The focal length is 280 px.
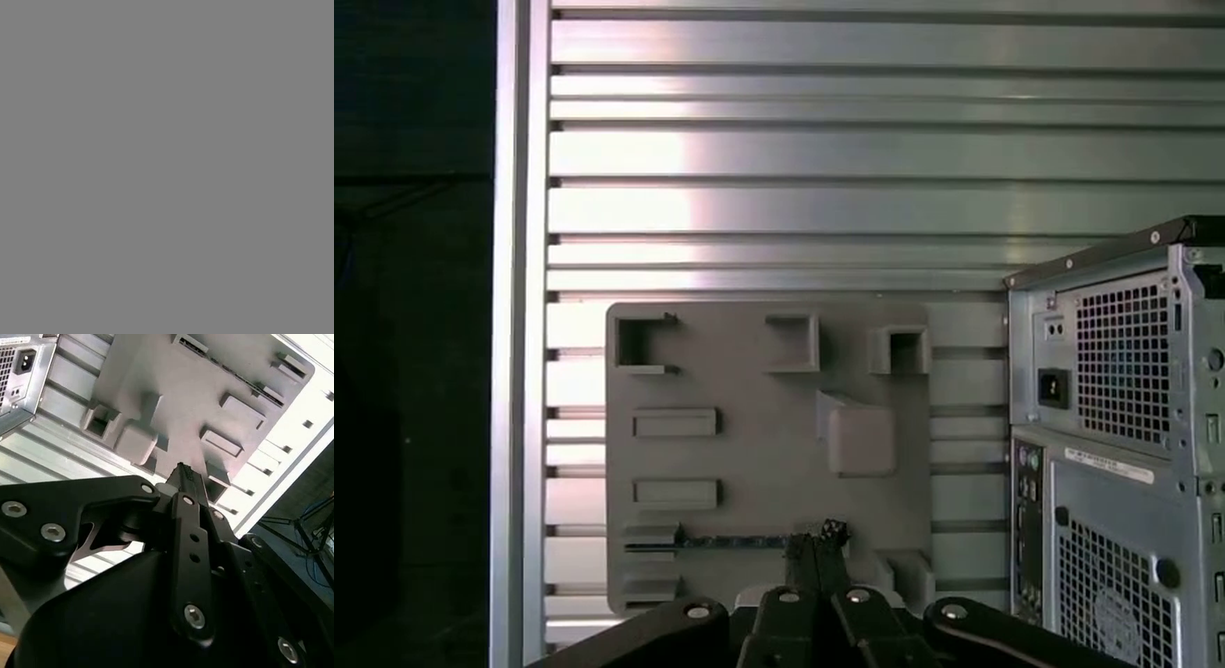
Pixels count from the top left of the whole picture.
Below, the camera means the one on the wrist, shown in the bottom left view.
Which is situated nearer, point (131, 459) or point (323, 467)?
point (131, 459)

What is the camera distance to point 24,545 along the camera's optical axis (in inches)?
2.75

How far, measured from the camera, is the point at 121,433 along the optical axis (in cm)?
21.8

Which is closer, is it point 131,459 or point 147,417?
point 131,459

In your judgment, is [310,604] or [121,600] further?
[310,604]

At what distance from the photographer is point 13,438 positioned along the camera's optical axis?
37.5 centimetres

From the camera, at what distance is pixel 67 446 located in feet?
1.24

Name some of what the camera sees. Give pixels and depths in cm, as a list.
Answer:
- tray (181, 397): 33.1 cm

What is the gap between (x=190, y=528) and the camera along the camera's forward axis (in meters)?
0.10

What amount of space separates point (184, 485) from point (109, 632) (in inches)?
3.69

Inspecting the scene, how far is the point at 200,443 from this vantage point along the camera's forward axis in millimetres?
362

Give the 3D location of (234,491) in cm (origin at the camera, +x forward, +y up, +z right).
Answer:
(40.9, 1.4, 10.0)

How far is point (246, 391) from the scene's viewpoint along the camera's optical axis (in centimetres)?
32.5

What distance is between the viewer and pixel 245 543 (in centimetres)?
12.0

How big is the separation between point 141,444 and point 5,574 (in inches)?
6.46

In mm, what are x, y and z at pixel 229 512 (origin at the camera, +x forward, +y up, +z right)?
(431, -18, 97)

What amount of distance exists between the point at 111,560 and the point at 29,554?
0.43 metres

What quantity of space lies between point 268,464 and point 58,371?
0.30 metres
